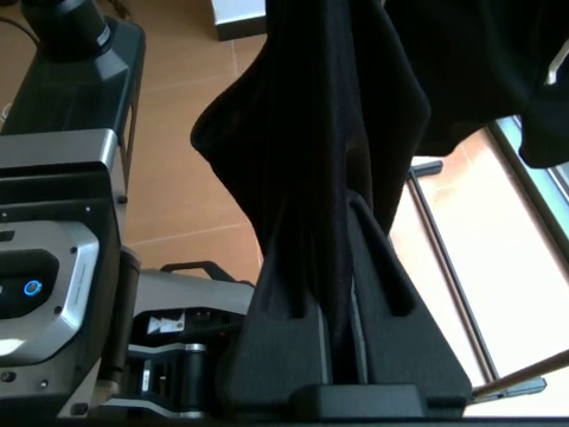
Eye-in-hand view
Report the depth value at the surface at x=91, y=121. approximately 45.9 centimeters
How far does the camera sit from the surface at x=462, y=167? approximately 131.7 centimeters
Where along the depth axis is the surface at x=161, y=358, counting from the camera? approximately 88.9 centimeters
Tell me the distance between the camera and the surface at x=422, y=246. approximately 118.7 centimeters
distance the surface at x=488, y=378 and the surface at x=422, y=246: approximately 40.2 centimeters
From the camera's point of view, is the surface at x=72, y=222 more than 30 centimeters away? yes
